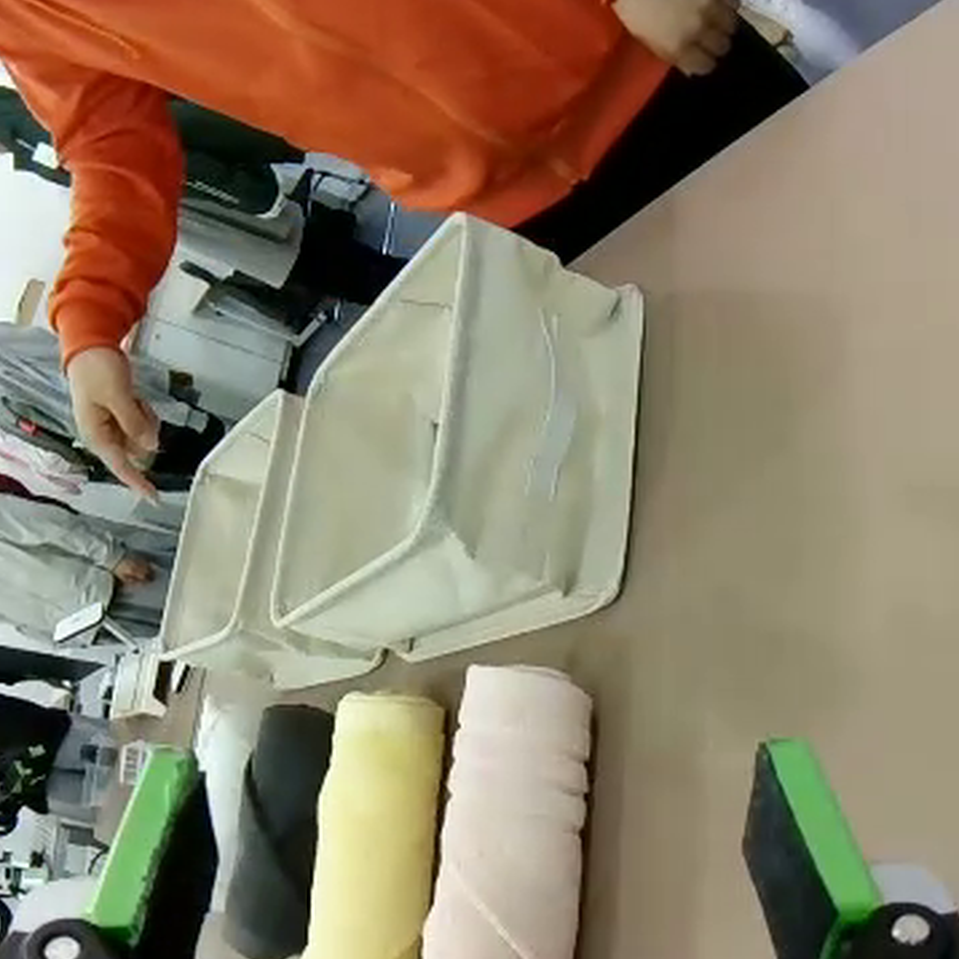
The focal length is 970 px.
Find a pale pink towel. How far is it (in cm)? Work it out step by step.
Pixel: (507, 896)
Edge pixels: (444, 859), (579, 876)
Size in the image = √((579 − 444)² + (876 − 859)²) = 136 px
True size ≈ 7.2 cm
Distance from the camera = focal length × true size / size in the image = 970 × 7.2 / 136 = 51.4 cm
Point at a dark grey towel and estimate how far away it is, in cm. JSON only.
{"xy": [293, 748], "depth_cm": 78.7}
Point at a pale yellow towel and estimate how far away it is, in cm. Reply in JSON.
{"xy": [387, 738], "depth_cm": 64.0}
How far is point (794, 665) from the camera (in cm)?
42.7
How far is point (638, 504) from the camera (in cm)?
55.8
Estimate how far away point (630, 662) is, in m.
0.525
